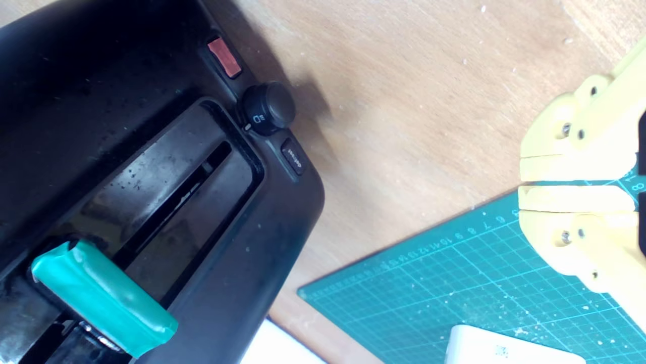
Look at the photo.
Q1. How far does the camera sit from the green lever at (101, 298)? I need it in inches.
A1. 6.2 in

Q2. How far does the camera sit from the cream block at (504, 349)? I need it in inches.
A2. 15.9 in

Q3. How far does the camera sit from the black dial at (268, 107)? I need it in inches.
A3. 10.2 in

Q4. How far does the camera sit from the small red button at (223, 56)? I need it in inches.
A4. 10.3 in

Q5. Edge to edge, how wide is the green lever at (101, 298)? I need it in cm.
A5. 2.8 cm

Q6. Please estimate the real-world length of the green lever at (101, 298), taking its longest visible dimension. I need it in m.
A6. 0.063 m

